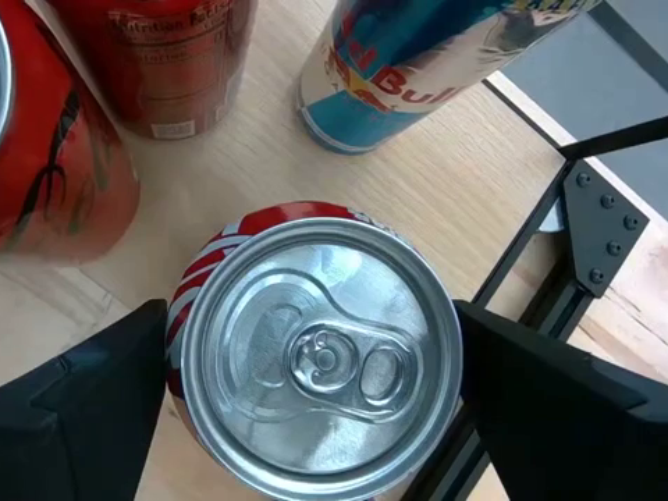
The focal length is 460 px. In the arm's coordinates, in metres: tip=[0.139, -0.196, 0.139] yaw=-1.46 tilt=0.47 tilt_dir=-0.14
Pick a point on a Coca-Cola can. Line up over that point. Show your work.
Coca-Cola can: pixel (315, 338)
Going straight down, the gripper lands at: (320, 324)
Offset right in the picture ≈ -0.005 m
Offset up in the picture ≈ -0.001 m
Picture right, in the arm's axes = (cos(yaw), sin(yaw)) = (cos(-1.46), sin(-1.46)) = (0.111, -0.994)
Picture up, in the arm's axes = (-sin(yaw), cos(yaw)) = (0.994, 0.111)
Move = offset right * picture right + offset up * picture up = -0.005 * (0.111, -0.994) + (-0.001) * (0.994, 0.111) = (-0.002, 0.005) m
Target = tip + move = (0.139, -0.196) + (-0.002, 0.005) = (0.137, -0.191) m
Distance to move = sqrt((-0.002)^2 + 0.005^2) = 0.005 m
Lined up to begin with (within 0.02 m)? 0.005 < 0.02, so yes
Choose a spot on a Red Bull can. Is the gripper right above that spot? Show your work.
Red Bull can: pixel (405, 50)
Going straight down, the gripper lands at: (320, 324)
Offset right in the picture ≈ 0.024 m
Offset up in the picture ≈ 0.072 m
Picture right, in the arm's axes = (cos(yaw), sin(yaw)) = (cos(-1.46), sin(-1.46)) = (0.111, -0.994)
Picture up, in the arm's axes = (-sin(yaw), cos(yaw)) = (0.994, 0.111)
Move = offset right * picture right + offset up * picture up = 0.024 * (0.111, -0.994) + 0.072 * (0.994, 0.111) = (0.074, -0.016) m
Target = tip + move = (0.139, -0.196) + (0.074, -0.016) = (0.213, -0.212) m
Distance to move = sqrt(0.074^2 + (-0.016)^2) = 0.076 m
Lined up (within 0.02 m)? 0.076 >= 0.02, so no
